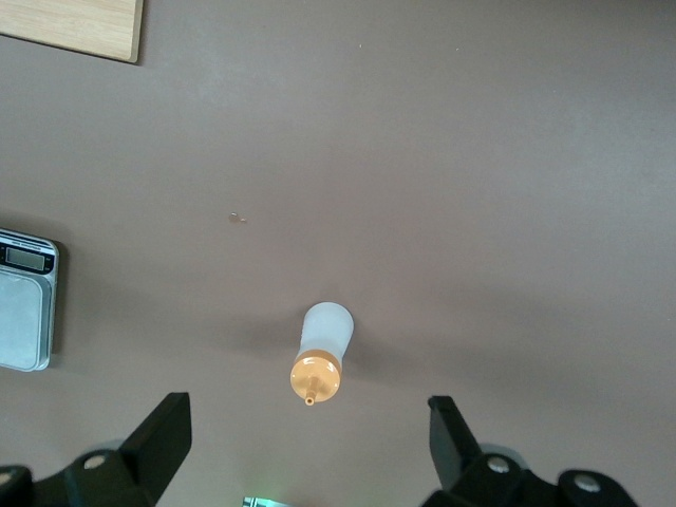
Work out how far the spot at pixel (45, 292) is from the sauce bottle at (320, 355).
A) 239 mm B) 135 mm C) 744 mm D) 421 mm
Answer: D)
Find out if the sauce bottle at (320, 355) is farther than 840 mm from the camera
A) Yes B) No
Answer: B)
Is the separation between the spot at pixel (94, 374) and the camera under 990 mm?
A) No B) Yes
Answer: B)
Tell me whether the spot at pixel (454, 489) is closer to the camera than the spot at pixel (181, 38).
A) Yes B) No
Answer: A)
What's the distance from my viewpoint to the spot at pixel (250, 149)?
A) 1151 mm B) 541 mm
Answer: B)
